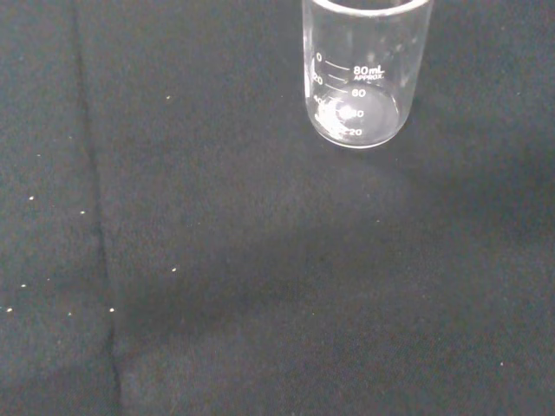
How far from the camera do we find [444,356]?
0.197 metres

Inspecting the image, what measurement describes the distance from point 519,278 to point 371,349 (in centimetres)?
6.7

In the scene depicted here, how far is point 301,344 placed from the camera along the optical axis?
20.1 centimetres

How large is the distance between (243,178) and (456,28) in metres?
0.149

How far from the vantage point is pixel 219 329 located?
0.206 meters

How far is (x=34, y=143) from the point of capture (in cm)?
26.2

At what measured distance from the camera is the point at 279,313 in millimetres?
208

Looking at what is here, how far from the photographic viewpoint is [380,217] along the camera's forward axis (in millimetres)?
230

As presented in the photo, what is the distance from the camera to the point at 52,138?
26.3 centimetres

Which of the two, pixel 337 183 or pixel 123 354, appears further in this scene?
pixel 337 183

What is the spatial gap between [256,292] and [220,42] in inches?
5.98

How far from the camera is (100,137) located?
262 mm

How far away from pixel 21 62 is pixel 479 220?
25.1cm

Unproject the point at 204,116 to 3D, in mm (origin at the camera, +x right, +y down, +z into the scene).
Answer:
(-38, -47, 266)

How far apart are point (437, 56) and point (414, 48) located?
0.083 metres

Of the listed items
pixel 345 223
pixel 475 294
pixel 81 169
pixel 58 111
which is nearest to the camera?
pixel 475 294

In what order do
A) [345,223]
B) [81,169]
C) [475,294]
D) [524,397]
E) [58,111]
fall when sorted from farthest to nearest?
[58,111], [81,169], [345,223], [475,294], [524,397]

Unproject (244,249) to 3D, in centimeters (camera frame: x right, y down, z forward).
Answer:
(-1.5, 1.7, 22.4)

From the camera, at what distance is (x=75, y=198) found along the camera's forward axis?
243 mm

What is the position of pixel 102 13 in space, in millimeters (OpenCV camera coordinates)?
(-104, -115, 313)

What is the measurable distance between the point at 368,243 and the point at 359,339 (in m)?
0.042

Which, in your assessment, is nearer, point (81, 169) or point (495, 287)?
point (495, 287)

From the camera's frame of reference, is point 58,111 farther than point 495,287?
Yes
